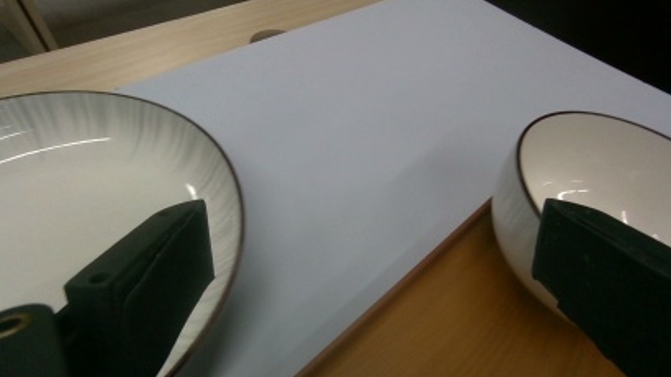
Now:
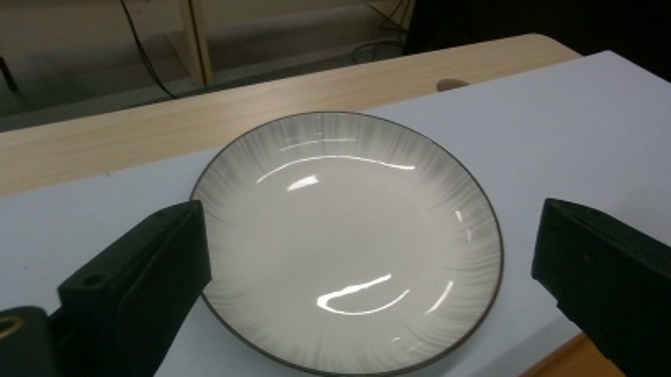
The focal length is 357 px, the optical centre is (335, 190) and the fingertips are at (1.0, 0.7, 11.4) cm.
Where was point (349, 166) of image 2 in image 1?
[87, 160]
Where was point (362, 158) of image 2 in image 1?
[102, 145]
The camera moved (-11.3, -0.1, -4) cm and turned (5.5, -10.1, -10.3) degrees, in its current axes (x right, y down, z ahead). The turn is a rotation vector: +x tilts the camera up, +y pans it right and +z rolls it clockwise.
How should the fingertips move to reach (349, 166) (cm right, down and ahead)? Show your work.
In image 1: (87, 160)
Lens distortion: small
Without the rotation = (87, 160) rotated by (-5.5, 10.1, 10.3) degrees = (177, 161)
Disparity in x = 177 - 349 = -172 px
Pixels from centre = 177 - 335 = -158 px
Depth = (focal length * move right - pixels from centre * move ahead) / disparity = (357 * (-11.3) - (-158) * (-4)) / (-172) = (-4034.1 - 632) / (-172) = -4666.1 / (-172) = 27.1 cm
Right of the camera = (x - centre x) * depth / focal length = (349 - 335) * 27.1 / 357 = 1.1 cm
Down from the camera = (y - centre y) * depth / focal length = (166 - 190) * 27.1 / 357 = -1.8 cm
Offset = (right, down, depth) - fingertips = (1.1, -1.8, 27.1) - (1.0, 0.7, 11.4) = (0.1, -2.5, 15.7) cm
Between the fingers? no
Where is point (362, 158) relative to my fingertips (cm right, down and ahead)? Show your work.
In image 1: (102, 145)
Lens distortion: small
Without the rotation = (102, 145) rotated by (-5.5, 10.1, 10.3) degrees = (192, 150)
Disparity in x = 192 - 362 = -170 px
Pixels from centre = 192 - 335 = -143 px
Depth = (focal length * move right - pixels from centre * move ahead) / disparity = (357 * (-11.3) - (-143) * (-4)) / (-170) = (-4034.1 - 572) / (-170) = -4606.1 / (-170) = 27.1 cm
Right of the camera = (x - centre x) * depth / focal length = (362 - 335) * 27.1 / 357 = 2.0 cm
Down from the camera = (y - centre y) * depth / focal length = (158 - 190) * 27.1 / 357 = -2.4 cm
Offset = (right, down, depth) - fingertips = (2.0, -2.4, 27.1) - (1.0, 0.7, 11.4) = (1.0, -3.1, 15.7) cm
Between the fingers? no
